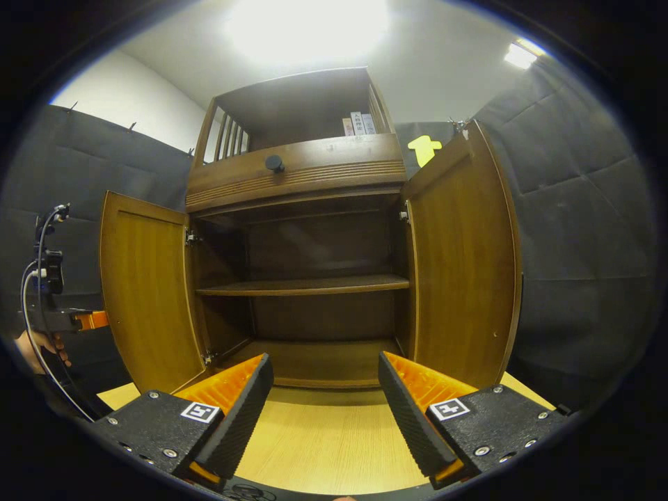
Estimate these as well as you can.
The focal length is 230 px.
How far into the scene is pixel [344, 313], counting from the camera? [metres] 0.710
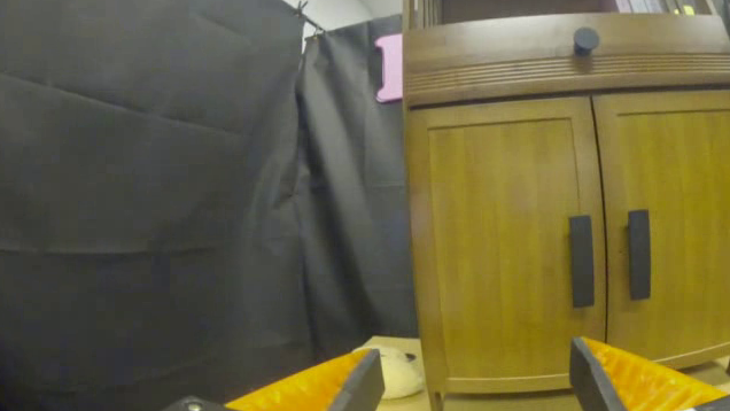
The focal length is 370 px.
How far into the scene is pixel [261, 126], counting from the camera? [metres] 1.474
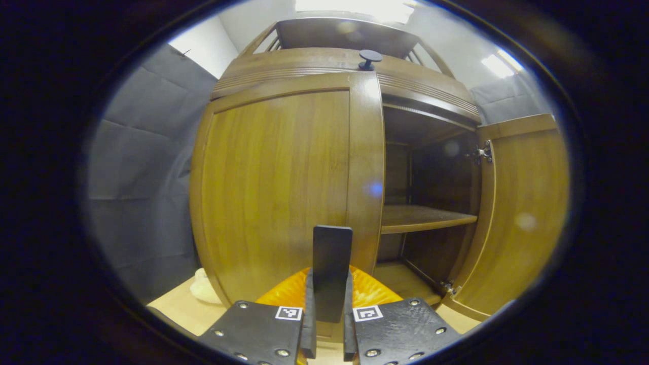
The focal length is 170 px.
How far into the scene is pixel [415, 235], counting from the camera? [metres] 0.501
